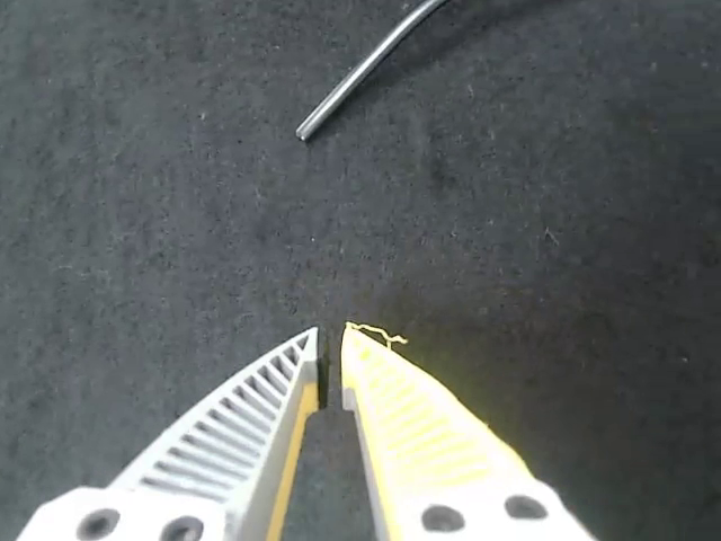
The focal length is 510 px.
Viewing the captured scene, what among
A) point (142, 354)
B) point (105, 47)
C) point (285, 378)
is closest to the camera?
point (285, 378)

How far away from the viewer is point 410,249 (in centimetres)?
14.7

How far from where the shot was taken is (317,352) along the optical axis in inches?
4.65

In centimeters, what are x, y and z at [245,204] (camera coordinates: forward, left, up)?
(15.8, 3.2, 1.8)

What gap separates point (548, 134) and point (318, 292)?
0.080 meters

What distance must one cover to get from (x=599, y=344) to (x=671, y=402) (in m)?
0.022

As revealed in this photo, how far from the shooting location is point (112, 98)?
0.172m

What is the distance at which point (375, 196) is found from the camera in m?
0.152

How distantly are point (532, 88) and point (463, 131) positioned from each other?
0.076ft

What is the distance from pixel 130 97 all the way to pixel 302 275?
85 millimetres

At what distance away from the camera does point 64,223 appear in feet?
0.546

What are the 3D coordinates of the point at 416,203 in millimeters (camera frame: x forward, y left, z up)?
(149, -20, 18)

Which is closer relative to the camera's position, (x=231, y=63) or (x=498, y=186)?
(x=498, y=186)

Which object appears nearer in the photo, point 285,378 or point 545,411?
point 285,378

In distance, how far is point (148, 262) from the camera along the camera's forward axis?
0.159 meters

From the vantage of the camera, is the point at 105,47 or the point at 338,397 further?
the point at 105,47

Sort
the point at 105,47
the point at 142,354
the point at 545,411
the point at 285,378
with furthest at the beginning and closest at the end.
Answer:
the point at 105,47 > the point at 142,354 > the point at 545,411 > the point at 285,378

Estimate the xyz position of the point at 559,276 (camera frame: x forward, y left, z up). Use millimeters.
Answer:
(140, -57, -3)

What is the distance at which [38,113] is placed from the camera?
0.575 feet

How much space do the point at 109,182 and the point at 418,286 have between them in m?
0.105

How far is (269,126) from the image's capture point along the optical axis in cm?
16.1

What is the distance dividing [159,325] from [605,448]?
128 millimetres

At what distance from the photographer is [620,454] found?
0.130m
